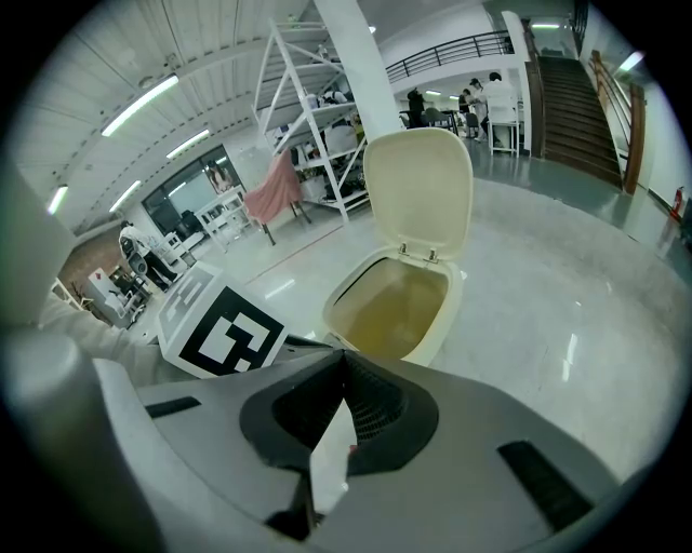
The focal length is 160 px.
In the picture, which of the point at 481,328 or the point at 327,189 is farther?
the point at 327,189

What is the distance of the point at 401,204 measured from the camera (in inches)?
11.19

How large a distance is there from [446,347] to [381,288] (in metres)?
0.350

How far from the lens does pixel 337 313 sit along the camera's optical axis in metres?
0.328

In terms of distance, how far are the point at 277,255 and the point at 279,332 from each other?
1482 millimetres

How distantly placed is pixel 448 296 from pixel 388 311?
0.929 feet

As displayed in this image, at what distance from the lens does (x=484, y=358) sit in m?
0.425

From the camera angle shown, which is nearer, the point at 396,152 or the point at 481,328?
the point at 396,152

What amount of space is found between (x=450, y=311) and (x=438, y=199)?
0.177m

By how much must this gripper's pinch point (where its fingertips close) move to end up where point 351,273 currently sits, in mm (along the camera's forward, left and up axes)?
(239, -17, 52)

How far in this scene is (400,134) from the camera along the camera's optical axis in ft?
0.602

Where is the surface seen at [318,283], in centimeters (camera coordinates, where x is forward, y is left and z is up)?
(97.8, 17.3, -6.3)

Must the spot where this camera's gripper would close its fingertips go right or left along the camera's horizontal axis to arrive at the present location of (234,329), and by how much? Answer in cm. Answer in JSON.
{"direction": "left", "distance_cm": 6.8}

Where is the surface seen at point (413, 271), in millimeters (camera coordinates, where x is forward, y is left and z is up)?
(370, -157, 4)

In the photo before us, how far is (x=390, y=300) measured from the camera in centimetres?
47.9

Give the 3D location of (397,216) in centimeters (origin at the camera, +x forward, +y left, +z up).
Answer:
(31.0, -10.1, 11.4)

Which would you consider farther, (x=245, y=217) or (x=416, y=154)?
(x=245, y=217)

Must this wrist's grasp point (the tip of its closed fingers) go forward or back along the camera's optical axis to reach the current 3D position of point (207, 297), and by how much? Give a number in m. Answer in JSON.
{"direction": "back", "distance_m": 0.020}

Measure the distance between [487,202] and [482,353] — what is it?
0.991 m

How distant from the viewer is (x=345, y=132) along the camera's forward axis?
1139 mm

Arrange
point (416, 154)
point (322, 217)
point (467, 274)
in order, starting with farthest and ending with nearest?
point (322, 217), point (467, 274), point (416, 154)

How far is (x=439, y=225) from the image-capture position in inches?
10.21

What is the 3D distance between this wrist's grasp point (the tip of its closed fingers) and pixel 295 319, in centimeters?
78.1

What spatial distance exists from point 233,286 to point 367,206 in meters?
1.737

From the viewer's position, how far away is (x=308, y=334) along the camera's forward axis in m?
0.723

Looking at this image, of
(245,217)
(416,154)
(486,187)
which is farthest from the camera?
(245,217)

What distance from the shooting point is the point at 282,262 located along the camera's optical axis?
51.64 inches
